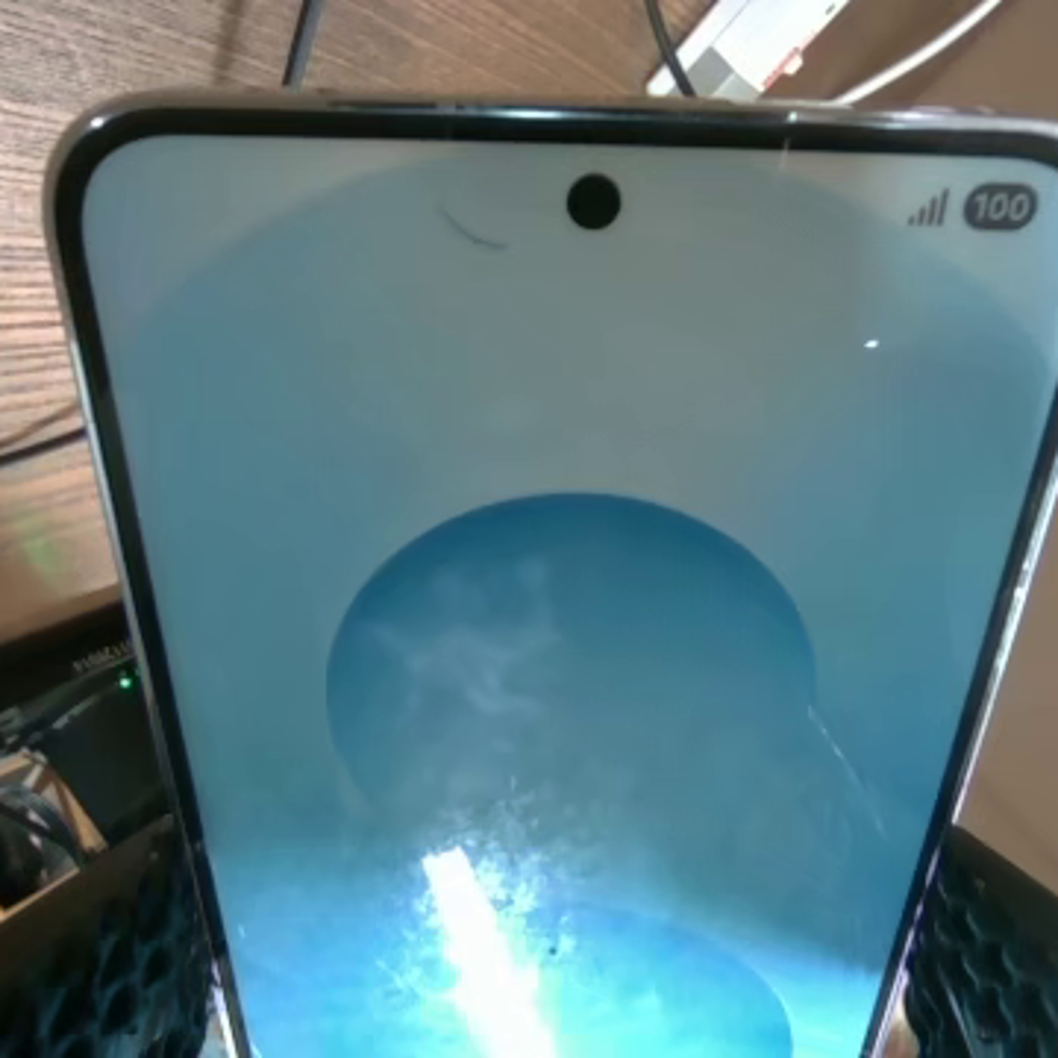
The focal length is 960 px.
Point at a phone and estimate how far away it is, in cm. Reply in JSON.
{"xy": [583, 386], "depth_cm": 6.5}
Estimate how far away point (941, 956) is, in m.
0.09
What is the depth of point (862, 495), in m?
0.07
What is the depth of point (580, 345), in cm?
6.4
